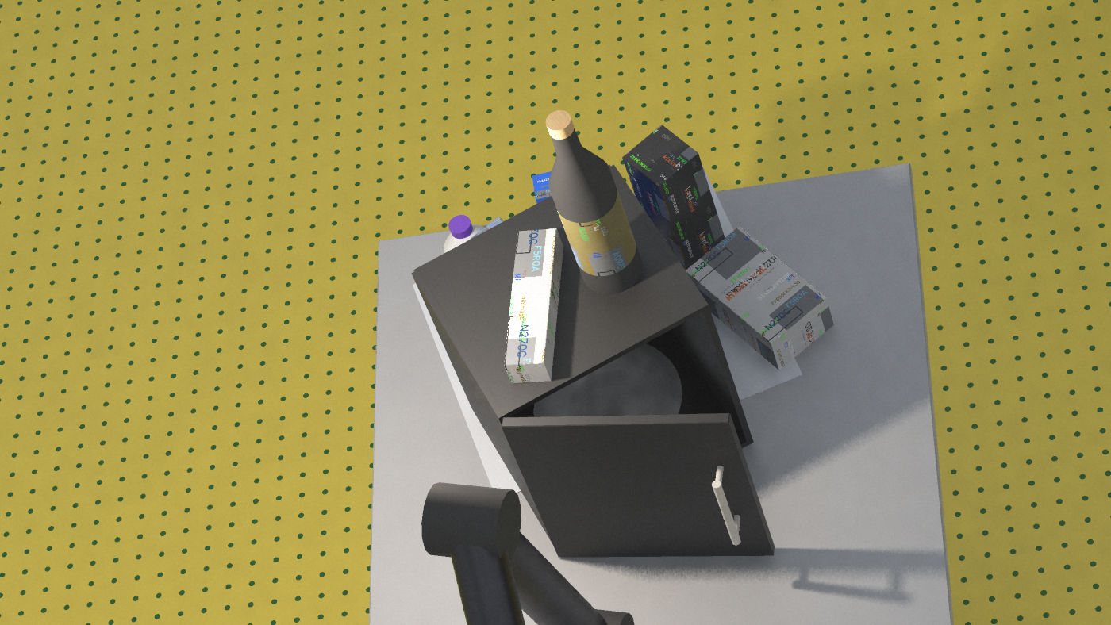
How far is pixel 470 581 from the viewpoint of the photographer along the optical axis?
3.583 metres

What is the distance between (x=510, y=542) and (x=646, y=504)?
54.7 centimetres

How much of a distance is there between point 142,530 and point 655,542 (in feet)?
4.221

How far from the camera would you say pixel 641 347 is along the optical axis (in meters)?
4.410

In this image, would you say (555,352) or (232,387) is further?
(232,387)

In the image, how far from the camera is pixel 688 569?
423.1cm

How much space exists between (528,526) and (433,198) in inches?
50.12

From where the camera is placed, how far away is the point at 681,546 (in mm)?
4218

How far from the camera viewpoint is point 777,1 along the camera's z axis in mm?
5572

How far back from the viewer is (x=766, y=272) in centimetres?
438.5

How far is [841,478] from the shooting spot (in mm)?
4256

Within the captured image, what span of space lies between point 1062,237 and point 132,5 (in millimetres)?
1745

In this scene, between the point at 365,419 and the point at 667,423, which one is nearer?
the point at 667,423

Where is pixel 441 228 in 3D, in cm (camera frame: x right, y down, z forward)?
(-18.5, -13.8, 545.7)

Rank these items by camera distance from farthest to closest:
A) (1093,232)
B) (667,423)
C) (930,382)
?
(1093,232) → (930,382) → (667,423)

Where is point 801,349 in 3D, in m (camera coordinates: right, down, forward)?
(0.321, 0.048, 4.374)

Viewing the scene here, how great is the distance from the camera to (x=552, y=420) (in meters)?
4.020
